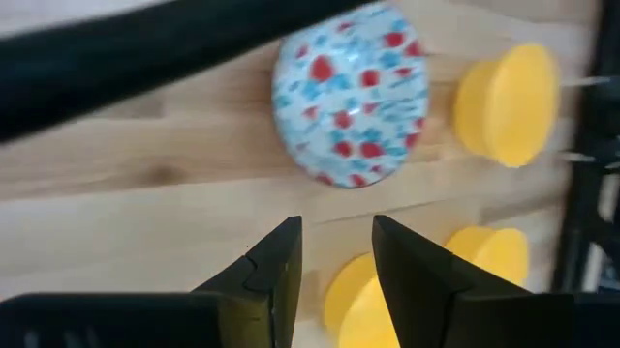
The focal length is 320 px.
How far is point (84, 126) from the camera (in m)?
0.18
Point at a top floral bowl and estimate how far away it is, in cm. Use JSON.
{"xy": [350, 97], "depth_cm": 24.8}
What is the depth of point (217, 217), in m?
0.23
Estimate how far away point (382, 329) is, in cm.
29.3
